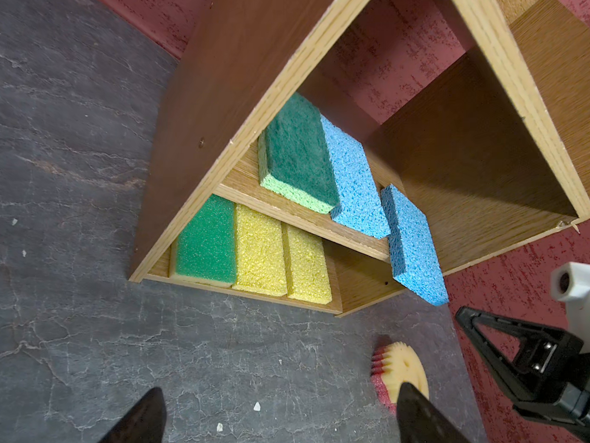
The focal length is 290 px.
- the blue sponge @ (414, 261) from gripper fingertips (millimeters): 254
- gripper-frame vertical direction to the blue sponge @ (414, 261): down
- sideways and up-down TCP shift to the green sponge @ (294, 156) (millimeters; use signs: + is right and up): +13, +37
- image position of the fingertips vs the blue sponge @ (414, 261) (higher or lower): lower
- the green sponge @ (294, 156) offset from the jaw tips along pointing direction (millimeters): 169
